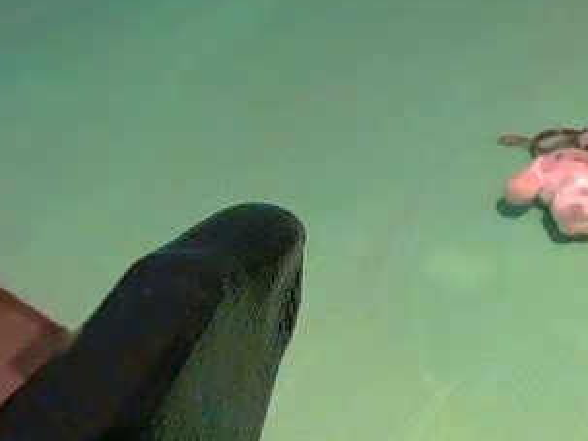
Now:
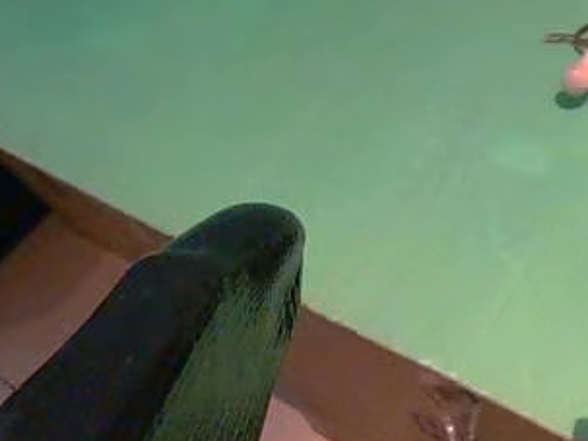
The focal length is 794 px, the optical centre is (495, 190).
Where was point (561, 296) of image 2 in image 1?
[486, 428]
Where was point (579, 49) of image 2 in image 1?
[533, 155]
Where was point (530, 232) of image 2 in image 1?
[458, 353]
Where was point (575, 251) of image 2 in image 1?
[504, 378]
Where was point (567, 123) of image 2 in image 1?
[505, 235]
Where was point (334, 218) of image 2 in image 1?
hidden
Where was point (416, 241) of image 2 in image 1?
[334, 354]
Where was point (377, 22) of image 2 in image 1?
[318, 109]
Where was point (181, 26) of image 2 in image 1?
[109, 93]
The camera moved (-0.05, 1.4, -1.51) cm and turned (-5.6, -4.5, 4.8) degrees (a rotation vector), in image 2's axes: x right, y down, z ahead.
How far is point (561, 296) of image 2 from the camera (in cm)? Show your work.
Match in image 1: (486, 428)
Lens distortion: small
Corrected for the turn = (486, 428) rotated by (5.6, 4.5, -4.8) degrees = (564, 344)
Disparity in y = 344 - 296 = 48 px
Pixels from centre = 344 - 190 = 154 px
Depth = (focal length * move down - pixels from centre * move ahead) / disparity = (794 * 1.4 - 154 * (-1.51)) / 48 = (1111.6 - (-232.54)) / 48 = 1344.14 / 48 = 28.0 cm
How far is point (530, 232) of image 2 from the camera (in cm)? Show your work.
Match in image 1: (458, 353)
Lens distortion: small
Corrected for the turn = (458, 353) rotated by (5.6, 4.5, -4.8) degrees = (531, 273)
Disparity in y = 273 - 232 = 41 px
Pixels from centre = 273 - 190 = 83 px
Depth = (focal length * move down - pixels from centre * move ahead) / disparity = (794 * 1.4 - 83 * (-1.51)) / 41 = (1111.6 - (-125.33)) / 41 = 1236.93 / 41 = 30.2 cm
